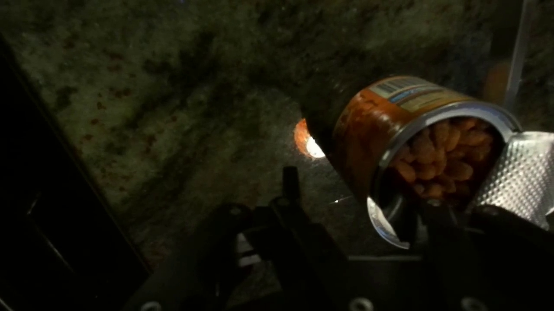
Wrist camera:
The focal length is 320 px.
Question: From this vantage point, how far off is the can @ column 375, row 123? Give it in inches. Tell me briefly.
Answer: Roughly 6.4 inches from the viewpoint.

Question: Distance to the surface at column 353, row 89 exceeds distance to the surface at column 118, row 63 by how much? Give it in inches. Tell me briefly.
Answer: Something like 1.2 inches.

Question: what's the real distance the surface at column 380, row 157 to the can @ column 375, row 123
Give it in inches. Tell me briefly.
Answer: About 0.9 inches.

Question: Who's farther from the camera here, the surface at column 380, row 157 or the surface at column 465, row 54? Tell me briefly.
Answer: The more distant is the surface at column 465, row 54.

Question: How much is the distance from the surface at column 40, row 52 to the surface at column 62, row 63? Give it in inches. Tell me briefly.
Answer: ~0.4 inches

